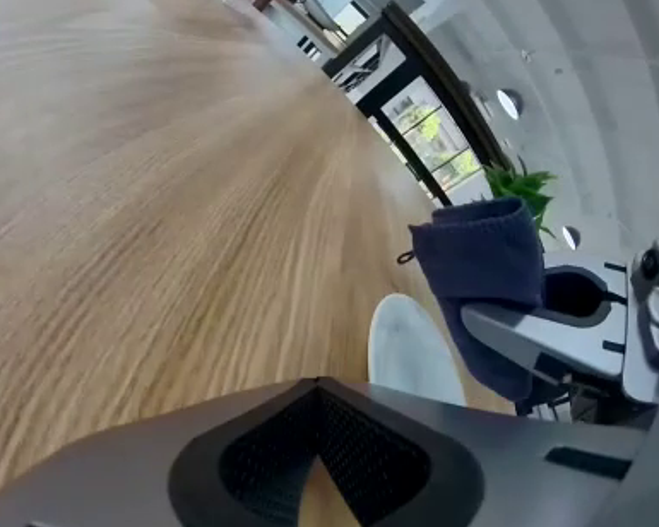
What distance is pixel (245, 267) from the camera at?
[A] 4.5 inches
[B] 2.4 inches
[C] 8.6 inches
A
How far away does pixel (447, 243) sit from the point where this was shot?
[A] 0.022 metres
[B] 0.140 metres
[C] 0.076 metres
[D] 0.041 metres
B
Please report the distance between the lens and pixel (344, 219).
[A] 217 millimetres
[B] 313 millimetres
A
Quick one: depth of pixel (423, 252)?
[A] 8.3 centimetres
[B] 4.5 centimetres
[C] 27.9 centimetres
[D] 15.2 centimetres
D
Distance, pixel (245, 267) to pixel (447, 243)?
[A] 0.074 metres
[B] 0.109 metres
B
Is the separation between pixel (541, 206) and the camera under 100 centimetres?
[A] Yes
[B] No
A
